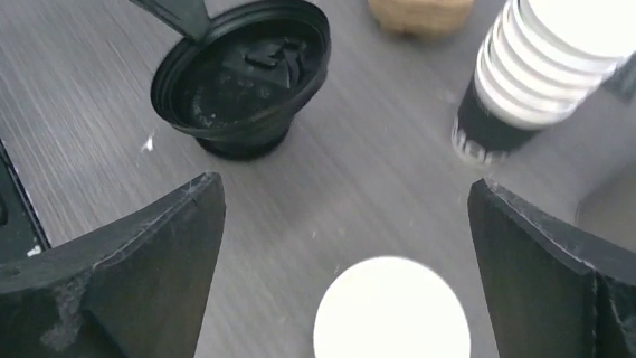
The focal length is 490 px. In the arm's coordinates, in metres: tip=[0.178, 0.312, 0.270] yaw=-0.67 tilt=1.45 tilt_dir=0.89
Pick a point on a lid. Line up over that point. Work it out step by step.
Lid: at (589, 0)
Going straight down, the gripper lands at: (305, 338)
Offset right in the picture ≈ 0.167 m
Offset up in the picture ≈ 0.178 m
Picture right, in the arm's axes = (cos(yaw), sin(yaw)) = (cos(-0.67), sin(-0.67)) = (0.784, -0.621)
Picture up, in the arm's axes = (-sin(yaw), cos(yaw)) = (0.621, 0.784)
Move = offset right × picture right + offset up × picture up = 0.167 × (0.784, -0.621) + 0.178 × (0.621, 0.784) = (0.241, 0.036) m
Goal = tip + move = (0.178, 0.312) + (0.241, 0.036) = (0.419, 0.348) m
Distance to move = √(0.241² + 0.036²) = 0.244 m
Lined up to begin with (within 0.02 m)? 0.244 ≥ 0.02, so no
